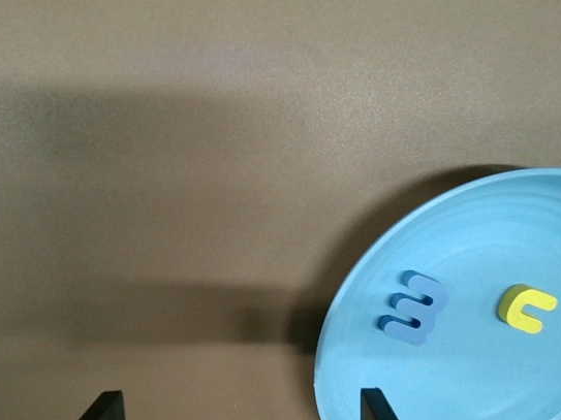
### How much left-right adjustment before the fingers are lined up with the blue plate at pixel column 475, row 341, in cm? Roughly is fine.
13 to the right

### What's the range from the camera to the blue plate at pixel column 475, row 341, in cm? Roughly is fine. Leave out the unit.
22

